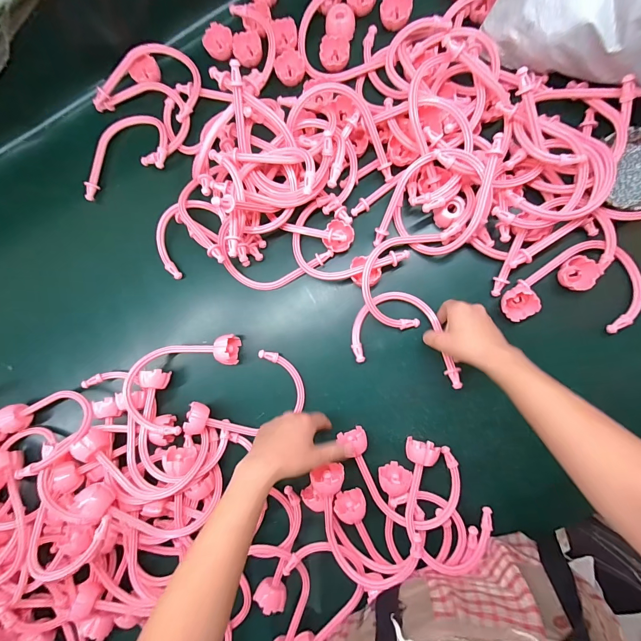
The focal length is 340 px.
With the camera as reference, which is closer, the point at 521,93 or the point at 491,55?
the point at 521,93

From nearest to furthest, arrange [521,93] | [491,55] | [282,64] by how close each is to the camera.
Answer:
[521,93]
[491,55]
[282,64]

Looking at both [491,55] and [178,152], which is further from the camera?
[178,152]

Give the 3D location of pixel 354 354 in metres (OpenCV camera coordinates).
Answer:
(0.054, 0.055, 0.545)

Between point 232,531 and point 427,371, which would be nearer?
point 232,531

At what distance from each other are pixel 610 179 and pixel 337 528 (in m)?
0.66

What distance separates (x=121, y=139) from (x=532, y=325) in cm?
76.3

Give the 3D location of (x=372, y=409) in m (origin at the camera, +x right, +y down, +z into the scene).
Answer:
(0.086, 0.147, 0.556)

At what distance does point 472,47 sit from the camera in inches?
19.83

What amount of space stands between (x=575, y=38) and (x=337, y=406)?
0.62m

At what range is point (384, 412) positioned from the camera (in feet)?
1.81

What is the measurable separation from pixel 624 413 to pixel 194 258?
0.73 metres

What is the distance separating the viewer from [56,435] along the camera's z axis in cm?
62.6

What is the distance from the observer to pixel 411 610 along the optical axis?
39.9 centimetres

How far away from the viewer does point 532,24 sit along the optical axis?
0.47 meters

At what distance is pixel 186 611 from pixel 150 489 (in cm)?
25.2

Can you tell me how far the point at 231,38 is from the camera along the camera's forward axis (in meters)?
0.58

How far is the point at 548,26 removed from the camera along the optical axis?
1.495 feet

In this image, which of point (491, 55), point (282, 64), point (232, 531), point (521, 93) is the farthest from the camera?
point (282, 64)

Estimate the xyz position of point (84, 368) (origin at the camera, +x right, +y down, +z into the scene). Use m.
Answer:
(-0.437, 0.088, 0.625)

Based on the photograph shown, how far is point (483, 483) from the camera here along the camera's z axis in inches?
20.85

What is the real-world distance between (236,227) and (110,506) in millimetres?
455

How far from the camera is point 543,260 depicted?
20.54 inches
